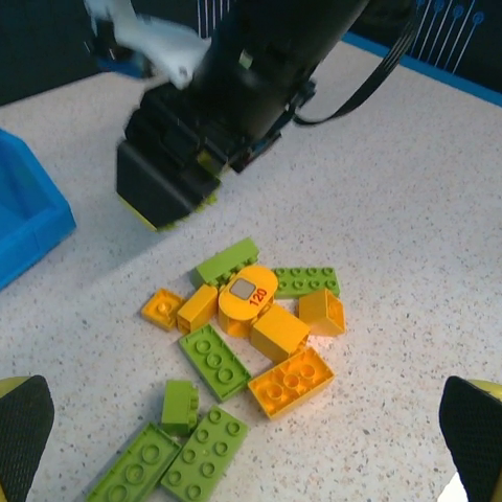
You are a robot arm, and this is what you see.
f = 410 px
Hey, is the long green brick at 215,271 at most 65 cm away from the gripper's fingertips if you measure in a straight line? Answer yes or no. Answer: Yes.
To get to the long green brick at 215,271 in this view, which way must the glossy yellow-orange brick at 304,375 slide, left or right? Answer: left
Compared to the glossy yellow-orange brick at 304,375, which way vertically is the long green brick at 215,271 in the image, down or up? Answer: up
